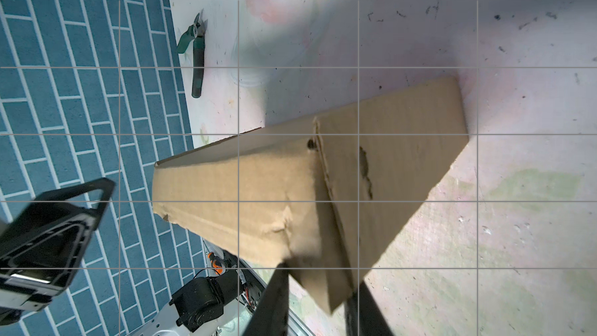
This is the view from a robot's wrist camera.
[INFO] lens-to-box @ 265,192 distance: 9.1cm.
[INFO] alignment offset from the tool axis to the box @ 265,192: 1.9cm to the left, 3.1cm up.
